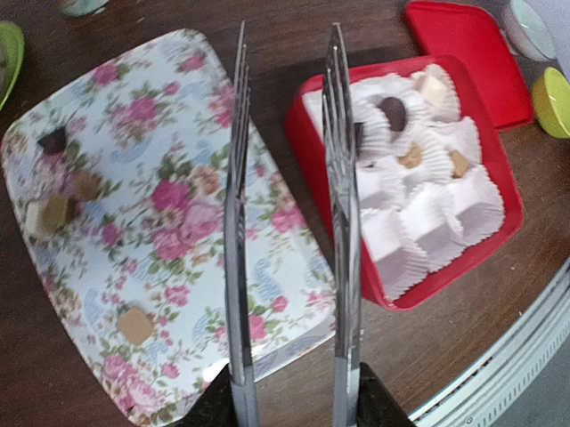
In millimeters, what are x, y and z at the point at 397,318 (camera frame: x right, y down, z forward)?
(99, 91, 263)

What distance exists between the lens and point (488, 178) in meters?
0.26

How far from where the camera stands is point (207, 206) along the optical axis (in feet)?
0.75

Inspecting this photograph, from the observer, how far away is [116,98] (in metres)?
0.21

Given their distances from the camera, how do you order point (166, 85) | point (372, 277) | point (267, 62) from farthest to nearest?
point (267, 62) > point (166, 85) > point (372, 277)

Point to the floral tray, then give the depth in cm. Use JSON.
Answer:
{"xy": [179, 116], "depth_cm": 22.6}

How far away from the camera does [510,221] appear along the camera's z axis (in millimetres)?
248

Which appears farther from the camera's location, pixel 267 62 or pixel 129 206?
pixel 267 62

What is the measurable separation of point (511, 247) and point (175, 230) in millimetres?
372

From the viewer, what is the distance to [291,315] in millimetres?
239

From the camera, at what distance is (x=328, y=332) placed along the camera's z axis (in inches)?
9.15

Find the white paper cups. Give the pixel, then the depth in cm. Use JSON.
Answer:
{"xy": [427, 221], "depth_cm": 26.5}

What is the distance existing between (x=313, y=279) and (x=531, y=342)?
351mm

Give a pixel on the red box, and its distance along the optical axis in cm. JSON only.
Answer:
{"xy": [314, 168], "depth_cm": 22.0}

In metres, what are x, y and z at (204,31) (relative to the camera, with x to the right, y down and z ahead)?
(-0.083, -0.181, 0.237)

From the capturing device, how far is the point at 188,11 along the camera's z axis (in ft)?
0.77

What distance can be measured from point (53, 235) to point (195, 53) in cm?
20.0

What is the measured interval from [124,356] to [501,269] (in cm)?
40.5

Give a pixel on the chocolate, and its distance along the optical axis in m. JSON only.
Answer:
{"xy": [392, 111], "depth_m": 0.250}

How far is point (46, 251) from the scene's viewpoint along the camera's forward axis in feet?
0.64

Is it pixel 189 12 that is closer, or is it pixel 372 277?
pixel 372 277
